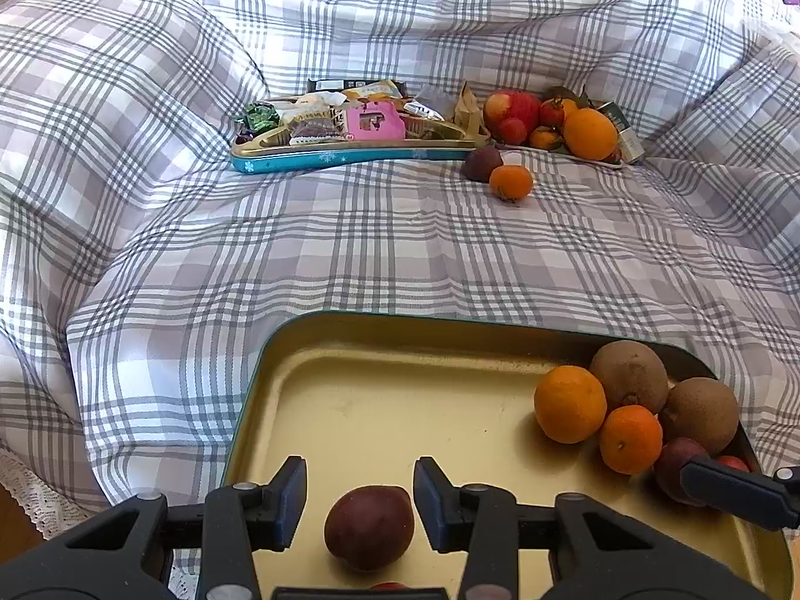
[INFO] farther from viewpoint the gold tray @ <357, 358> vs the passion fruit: the gold tray
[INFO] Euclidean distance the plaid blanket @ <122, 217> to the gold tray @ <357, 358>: 31.6 cm
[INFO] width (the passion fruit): 4.0 cm
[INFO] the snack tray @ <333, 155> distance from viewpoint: 43.0 cm
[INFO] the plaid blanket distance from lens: 39.4 cm
